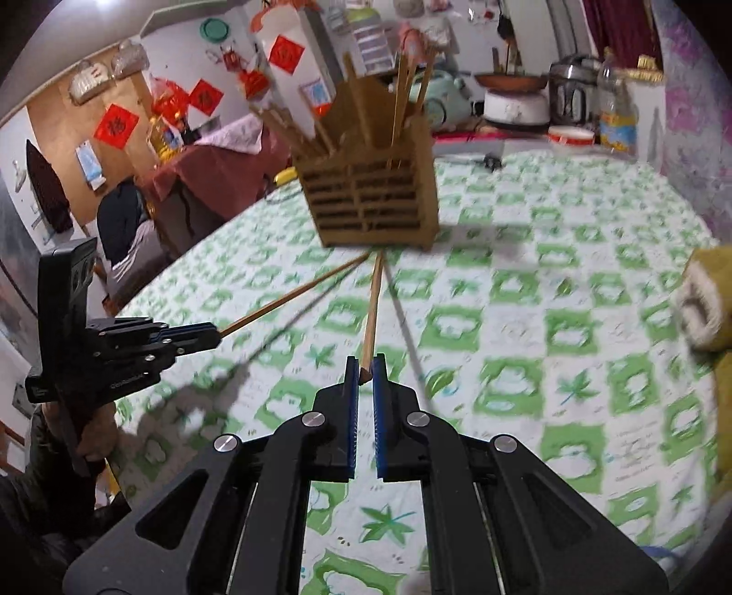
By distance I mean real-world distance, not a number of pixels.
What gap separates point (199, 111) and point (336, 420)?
299.3 centimetres

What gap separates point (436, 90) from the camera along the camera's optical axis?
2.269 ft

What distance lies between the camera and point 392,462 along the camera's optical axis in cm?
6.1

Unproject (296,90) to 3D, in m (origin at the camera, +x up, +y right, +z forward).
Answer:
(1.879, -0.653, 2.058)

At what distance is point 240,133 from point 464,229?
1.788 m

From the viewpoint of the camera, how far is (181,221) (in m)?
1.877

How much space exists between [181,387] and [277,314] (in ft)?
0.407

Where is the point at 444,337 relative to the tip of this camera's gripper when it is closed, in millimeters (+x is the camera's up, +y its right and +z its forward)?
(4, 55, 70)

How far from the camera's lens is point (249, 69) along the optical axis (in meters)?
2.081

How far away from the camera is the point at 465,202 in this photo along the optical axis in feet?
1.186

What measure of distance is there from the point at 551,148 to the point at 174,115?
2.745 m

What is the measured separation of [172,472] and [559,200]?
518mm

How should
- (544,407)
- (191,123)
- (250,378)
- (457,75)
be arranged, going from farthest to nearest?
(191,123), (457,75), (250,378), (544,407)

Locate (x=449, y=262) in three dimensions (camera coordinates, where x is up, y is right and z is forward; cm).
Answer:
(3.0, 8.1, 26.6)

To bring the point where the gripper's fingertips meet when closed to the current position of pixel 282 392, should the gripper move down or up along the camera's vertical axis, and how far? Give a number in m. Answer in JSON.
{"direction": "down", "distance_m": 0.038}

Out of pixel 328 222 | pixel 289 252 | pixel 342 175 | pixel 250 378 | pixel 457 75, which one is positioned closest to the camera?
pixel 250 378

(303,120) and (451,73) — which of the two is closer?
(451,73)

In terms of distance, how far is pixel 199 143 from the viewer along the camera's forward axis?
50.51 inches

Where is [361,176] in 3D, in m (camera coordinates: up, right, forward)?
(0.118, -0.005, 0.270)

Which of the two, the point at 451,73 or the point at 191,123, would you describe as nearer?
the point at 451,73

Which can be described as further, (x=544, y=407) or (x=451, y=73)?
(x=451, y=73)

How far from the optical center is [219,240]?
0.505 meters

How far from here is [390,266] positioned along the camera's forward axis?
0.945 feet

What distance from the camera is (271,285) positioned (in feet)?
1.036

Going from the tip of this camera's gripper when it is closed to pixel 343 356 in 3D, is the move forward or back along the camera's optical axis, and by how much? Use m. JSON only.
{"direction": "forward", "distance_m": 0.080}

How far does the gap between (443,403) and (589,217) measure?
0.299 meters

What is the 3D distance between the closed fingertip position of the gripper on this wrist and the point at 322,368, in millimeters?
86
